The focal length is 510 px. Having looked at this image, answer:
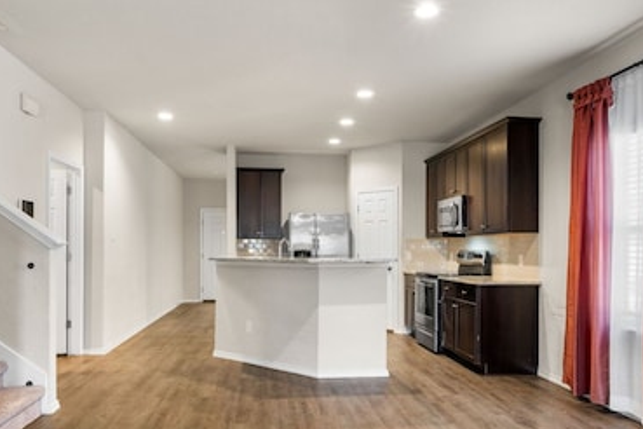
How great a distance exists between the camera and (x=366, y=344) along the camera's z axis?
189 inches

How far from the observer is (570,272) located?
4.09 metres

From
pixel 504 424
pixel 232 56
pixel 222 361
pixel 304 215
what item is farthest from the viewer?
pixel 304 215

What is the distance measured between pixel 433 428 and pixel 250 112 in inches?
150

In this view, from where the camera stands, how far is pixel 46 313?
3710mm

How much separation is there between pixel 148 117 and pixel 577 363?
5.06m

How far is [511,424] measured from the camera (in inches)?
134

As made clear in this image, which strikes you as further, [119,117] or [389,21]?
[119,117]

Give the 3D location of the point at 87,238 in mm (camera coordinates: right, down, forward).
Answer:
(-2585, 271, 5551)

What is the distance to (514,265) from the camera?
17.5 feet

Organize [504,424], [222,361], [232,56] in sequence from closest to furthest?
[504,424] < [232,56] < [222,361]

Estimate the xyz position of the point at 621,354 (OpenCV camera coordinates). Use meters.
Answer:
(2.13, 1.01, 3.58)

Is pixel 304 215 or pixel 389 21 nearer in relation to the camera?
pixel 389 21

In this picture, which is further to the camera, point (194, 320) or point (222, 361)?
point (194, 320)

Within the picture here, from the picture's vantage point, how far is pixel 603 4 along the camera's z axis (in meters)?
3.22

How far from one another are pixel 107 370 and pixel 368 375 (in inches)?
99.9

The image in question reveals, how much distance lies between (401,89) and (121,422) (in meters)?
3.73

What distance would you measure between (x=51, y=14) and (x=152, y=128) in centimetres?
313

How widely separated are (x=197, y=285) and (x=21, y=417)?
768 centimetres

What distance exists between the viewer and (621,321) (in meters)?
3.57

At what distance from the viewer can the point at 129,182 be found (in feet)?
22.0

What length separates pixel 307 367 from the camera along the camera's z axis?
4.76m

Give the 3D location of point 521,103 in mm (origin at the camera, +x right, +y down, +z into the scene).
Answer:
(2074, -1134, 5353)
